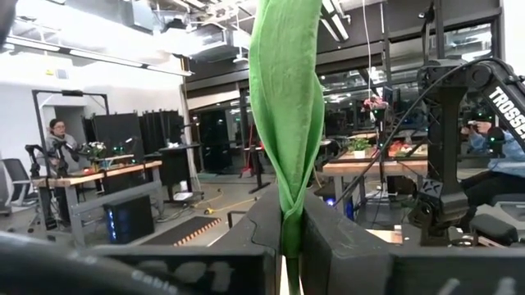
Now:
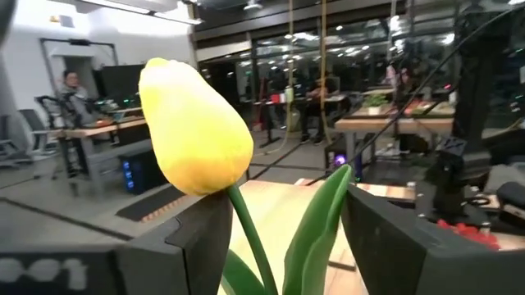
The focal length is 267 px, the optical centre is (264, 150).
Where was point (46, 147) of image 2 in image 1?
[26, 198]
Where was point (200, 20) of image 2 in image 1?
[191, 72]
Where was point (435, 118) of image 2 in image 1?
[417, 160]
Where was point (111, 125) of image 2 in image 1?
[98, 173]
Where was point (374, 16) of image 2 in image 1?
[354, 67]
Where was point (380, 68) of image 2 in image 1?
[363, 113]
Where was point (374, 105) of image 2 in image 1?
[358, 149]
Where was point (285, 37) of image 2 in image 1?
hidden
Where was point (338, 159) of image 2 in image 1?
[328, 203]
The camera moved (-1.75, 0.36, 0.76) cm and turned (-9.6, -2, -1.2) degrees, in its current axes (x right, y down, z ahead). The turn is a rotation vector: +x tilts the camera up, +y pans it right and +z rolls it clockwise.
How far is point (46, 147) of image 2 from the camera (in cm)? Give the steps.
Same point in image 1: (26, 198)
Lens distortion: small
Corrected for the turn = (26, 198) rotated by (9.6, 2, 1.2) degrees = (45, 147)
Parallax in x = 45 − 46 = -1 px, too small to triangulate
Depth by eye ≈ 396.9 cm
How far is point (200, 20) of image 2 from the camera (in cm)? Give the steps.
Same point in image 1: (191, 72)
Lens distortion: small
Corrected for the turn = (191, 72) rotated by (9.6, 2, 1.2) degrees = (199, 20)
Parallax in x = 199 − 200 = -1 px, too small to triangulate
Depth by eye ≈ 511.5 cm
